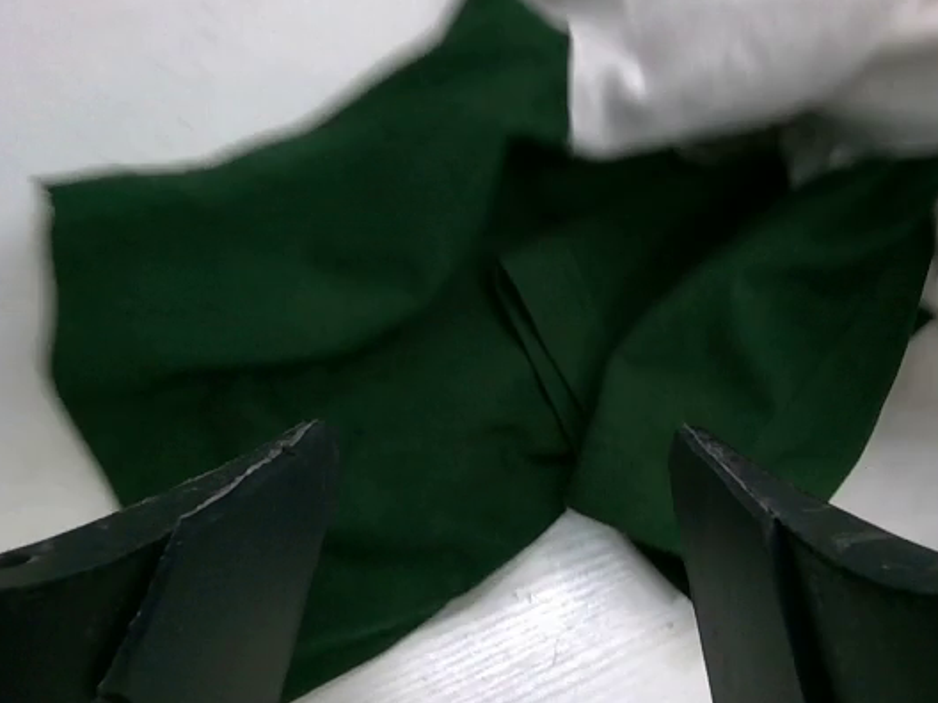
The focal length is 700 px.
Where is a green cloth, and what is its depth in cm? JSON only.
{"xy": [505, 311], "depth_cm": 23.2}
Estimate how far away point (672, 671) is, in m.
0.229
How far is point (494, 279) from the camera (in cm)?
23.3
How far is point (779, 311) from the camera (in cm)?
20.6
